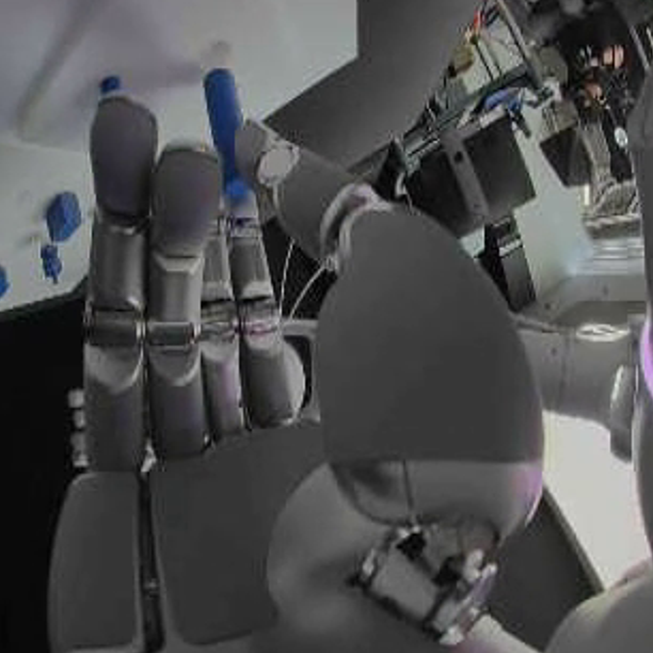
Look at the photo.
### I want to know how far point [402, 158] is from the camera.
The camera is separated from point [402, 158] by 39.9 inches.

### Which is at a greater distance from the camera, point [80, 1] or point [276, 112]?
As for point [80, 1] and point [276, 112], the farther away is point [276, 112].

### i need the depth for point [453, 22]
The distance between the lens and point [453, 22] is 7.8 inches.

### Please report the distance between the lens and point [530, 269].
Measured from the camera, point [530, 269] is 106.5 inches away.

